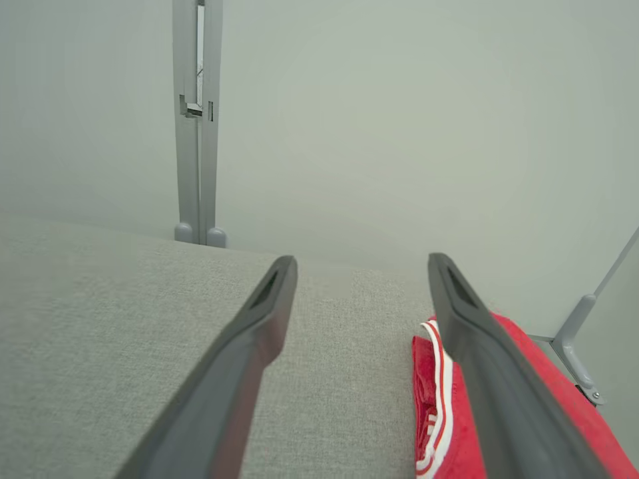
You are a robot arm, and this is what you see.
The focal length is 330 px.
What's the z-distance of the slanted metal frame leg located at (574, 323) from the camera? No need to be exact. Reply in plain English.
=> The z-distance from the camera to the slanted metal frame leg located at (574, 323) is 79 centimeters.
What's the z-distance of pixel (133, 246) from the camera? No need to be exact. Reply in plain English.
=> The z-distance from the camera to pixel (133, 246) is 41 centimeters.
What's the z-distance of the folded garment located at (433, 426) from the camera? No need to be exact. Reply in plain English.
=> The z-distance from the camera to the folded garment located at (433, 426) is 23 centimeters.
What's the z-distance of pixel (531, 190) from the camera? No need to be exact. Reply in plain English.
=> The z-distance from the camera to pixel (531, 190) is 66 centimeters.
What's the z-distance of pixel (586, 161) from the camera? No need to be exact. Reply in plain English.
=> The z-distance from the camera to pixel (586, 161) is 63 centimeters.
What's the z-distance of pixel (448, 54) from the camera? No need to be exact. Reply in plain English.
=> The z-distance from the camera to pixel (448, 54) is 56 centimeters.
